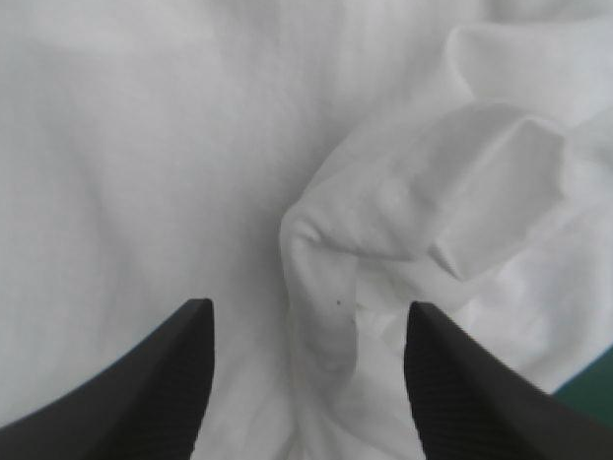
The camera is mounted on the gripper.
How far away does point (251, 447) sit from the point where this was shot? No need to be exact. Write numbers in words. nineteen centimetres
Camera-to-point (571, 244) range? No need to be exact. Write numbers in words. fifteen centimetres
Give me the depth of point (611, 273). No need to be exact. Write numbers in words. fifteen centimetres
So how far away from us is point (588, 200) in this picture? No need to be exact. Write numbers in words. fifteen centimetres
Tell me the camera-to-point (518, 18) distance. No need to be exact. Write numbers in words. thirteen centimetres
